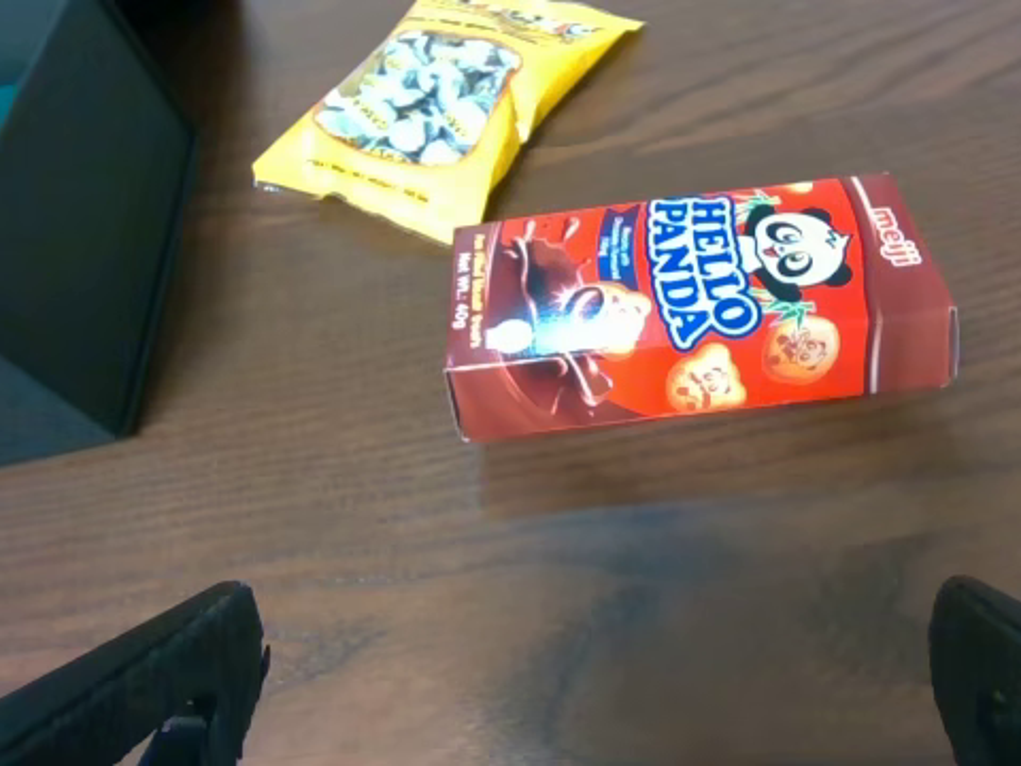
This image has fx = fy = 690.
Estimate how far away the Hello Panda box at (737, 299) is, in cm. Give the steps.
Actual size ~ 13.7 cm
Opposite edges: (449, 333), (941, 276)
Size in pixels = sqrt((941 - 449)**2 + (333 - 276)**2) = 495 px
Depth = focal length * actual size / size in pixels = 690 * 13.7 / 495 = 19.1 cm
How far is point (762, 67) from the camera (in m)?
0.314
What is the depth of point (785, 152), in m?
0.281
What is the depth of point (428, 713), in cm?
18.2
